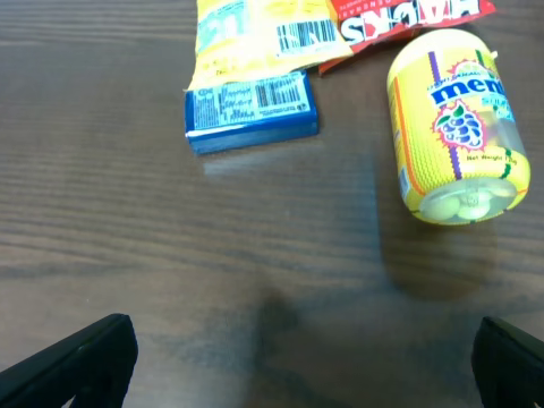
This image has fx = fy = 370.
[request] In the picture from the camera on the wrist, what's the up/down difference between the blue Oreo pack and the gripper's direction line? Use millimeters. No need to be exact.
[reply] 26 millimeters up
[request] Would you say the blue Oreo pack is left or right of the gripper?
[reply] left
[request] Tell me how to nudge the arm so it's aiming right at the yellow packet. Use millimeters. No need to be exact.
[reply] 23 millimeters to the left and 65 millimeters up
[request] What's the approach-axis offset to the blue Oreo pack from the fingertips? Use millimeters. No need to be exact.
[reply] about 145 millimeters
